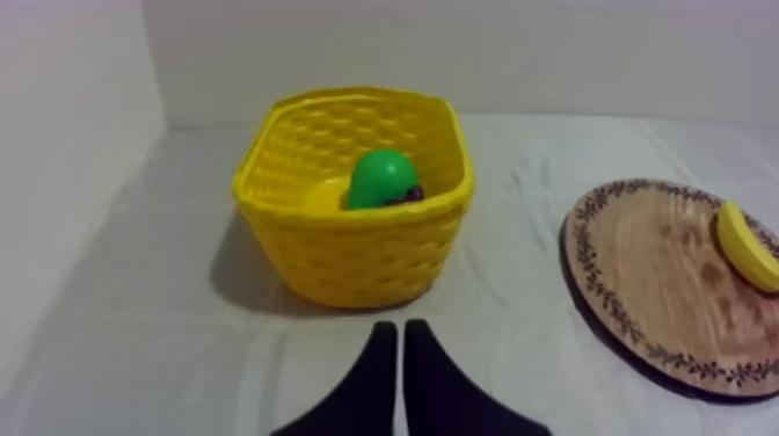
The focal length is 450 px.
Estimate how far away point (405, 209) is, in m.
0.308
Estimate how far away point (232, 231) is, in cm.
46.7
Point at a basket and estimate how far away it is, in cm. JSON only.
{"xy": [355, 258], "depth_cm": 32.7}
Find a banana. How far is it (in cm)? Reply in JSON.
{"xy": [750, 256], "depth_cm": 36.6}
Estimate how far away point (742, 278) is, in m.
0.371
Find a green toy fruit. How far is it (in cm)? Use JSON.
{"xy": [385, 181], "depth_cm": 42.3}
